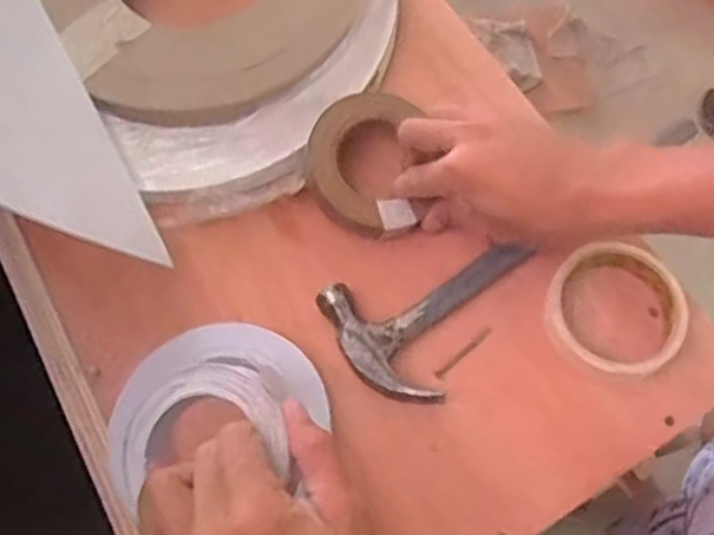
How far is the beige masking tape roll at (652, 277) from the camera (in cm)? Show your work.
Endpoints: (544, 308), (690, 309)
Actual size ≈ 9.7 cm
Size in the image = √((690 - 544)² + (309 - 308)²) = 146 px
Focal length ≈ 760 px
Depth = focal length × actual size / size in the image = 760 × 9.7 / 146 = 50.5 cm
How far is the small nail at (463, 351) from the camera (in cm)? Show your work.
Endpoints: (435, 378), (490, 328)
Actual size ≈ 4.9 cm
Size in the image = √((490 - 435)² + (378 - 328)²) = 74 px
Depth = focal length × actual size / size in the image = 760 × 4.9 / 74 = 50.3 cm
